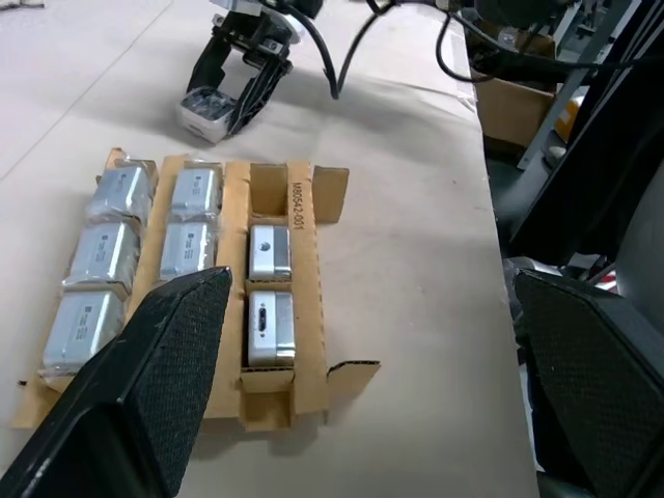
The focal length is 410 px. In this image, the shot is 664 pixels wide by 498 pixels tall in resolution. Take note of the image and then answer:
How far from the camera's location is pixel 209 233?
23.2 cm

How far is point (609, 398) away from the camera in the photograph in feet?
0.222

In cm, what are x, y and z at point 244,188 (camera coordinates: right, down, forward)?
(-5.8, -4.2, 27.0)

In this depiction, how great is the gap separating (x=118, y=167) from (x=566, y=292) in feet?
0.875

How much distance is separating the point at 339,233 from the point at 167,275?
0.443ft

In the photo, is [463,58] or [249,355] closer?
[249,355]

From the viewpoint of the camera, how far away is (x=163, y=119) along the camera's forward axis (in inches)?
14.00

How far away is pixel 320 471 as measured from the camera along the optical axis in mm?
201

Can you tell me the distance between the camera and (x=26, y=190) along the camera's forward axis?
0.284 metres

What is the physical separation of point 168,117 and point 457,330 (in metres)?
0.297

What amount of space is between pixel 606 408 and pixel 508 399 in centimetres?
19.6

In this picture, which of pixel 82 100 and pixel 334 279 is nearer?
pixel 334 279

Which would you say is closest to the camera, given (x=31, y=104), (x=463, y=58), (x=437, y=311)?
(x=437, y=311)

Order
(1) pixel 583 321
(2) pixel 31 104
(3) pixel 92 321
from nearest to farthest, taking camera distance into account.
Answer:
1. (1) pixel 583 321
2. (3) pixel 92 321
3. (2) pixel 31 104

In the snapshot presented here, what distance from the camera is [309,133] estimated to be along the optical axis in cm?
37.5

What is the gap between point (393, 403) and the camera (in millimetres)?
231

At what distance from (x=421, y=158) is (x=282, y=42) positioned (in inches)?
6.19

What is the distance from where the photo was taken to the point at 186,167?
0.265 m

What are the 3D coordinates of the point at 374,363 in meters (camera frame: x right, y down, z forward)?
(0.020, 0.053, 0.195)

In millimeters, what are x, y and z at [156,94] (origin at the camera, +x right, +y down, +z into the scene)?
(-164, -147, 377)

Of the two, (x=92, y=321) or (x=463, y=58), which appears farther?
(x=463, y=58)

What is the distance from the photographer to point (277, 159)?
1.134ft

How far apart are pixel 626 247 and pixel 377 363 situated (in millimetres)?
203
